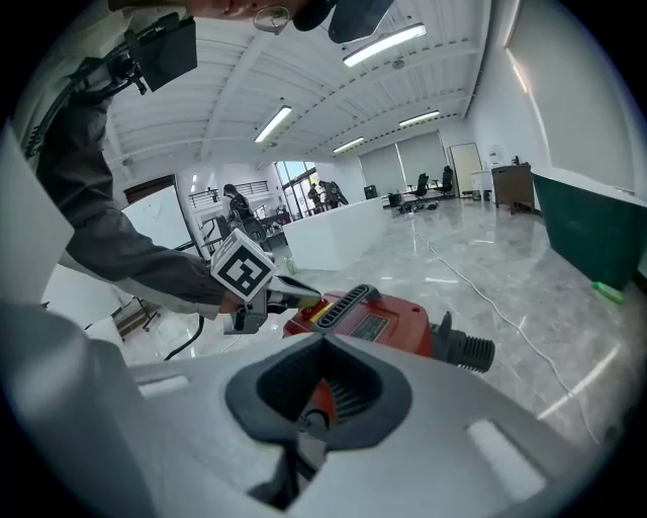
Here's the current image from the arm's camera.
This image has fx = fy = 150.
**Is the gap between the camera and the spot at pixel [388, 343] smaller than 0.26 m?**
yes

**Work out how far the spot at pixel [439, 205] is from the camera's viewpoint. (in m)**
3.530 m

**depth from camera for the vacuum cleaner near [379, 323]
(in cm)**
20.4 cm

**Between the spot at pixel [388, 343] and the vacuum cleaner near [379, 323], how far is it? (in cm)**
3.8 cm

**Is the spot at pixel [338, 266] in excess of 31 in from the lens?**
yes

